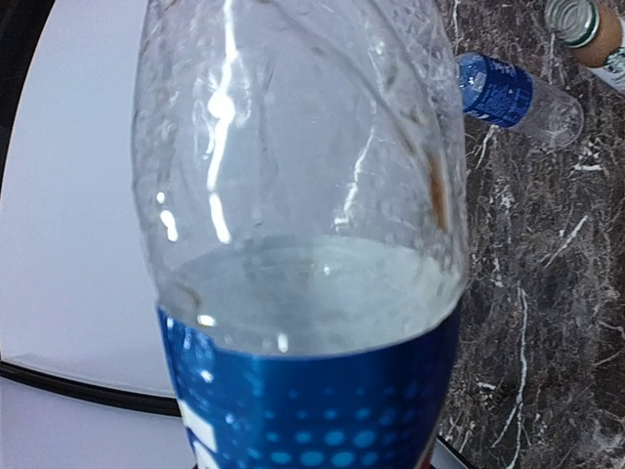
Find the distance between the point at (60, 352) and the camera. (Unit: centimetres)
54.7 centimetres
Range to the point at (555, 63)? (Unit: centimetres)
30.5 centimetres
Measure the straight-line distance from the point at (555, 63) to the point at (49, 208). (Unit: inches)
35.1 inches
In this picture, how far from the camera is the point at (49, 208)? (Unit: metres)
0.545 metres
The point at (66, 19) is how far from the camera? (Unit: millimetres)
537 millimetres
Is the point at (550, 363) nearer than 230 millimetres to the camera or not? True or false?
False
